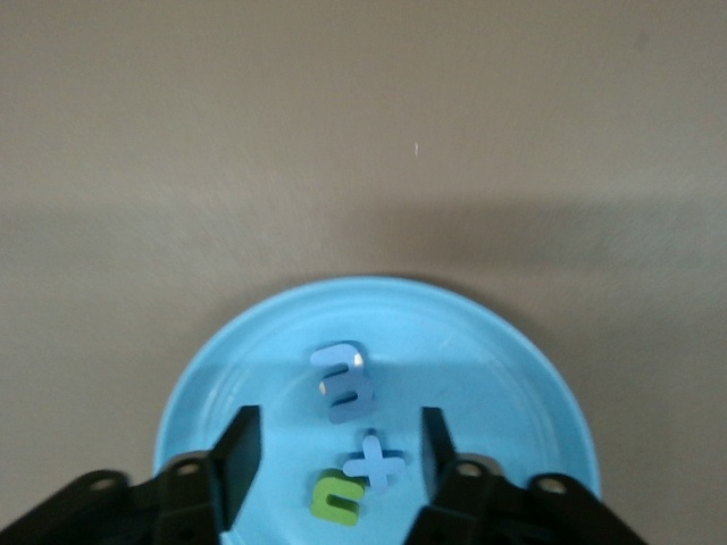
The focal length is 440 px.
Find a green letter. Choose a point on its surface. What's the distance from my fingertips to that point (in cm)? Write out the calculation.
Where the fingertips would meet: at (339, 443), depth ~ 16.4 cm
Green letter: at (337, 500), depth ~ 21.8 cm
Forward = object depth - fingertip depth = 21.8 - 16.4 = 5.4 cm
Right of the fingertips ~ -0.4 cm
Down from the fingertips ~ 4.9 cm
Straight-line distance = sqrt(forward**2 + right**2 + down**2) = sqrt(5.4**2 + (-0.4)**2 + 4.9**2) = 7.3 cm
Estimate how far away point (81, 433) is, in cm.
23.4
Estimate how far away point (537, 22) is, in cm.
19.8
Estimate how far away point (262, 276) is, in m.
0.218
